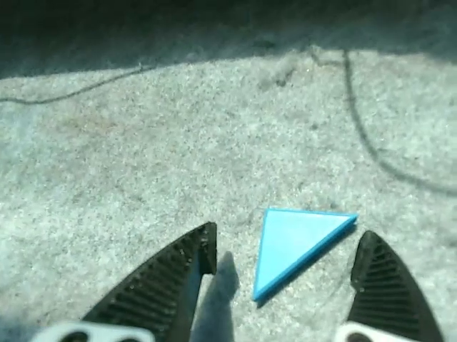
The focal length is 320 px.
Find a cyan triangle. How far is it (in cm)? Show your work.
Pixel: (295, 235)
Edges: (267, 209), (308, 261)
Apparent span = sqrt((308 - 267)**2 + (261 - 209)**2) = 66 px
True span ~ 2.3 cm
Distance = focal length * true span / apparent span = 320 * 2.3 / 66 = 11.2 cm
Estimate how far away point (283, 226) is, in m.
0.12
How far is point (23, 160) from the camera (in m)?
0.19
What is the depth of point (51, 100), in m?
0.20
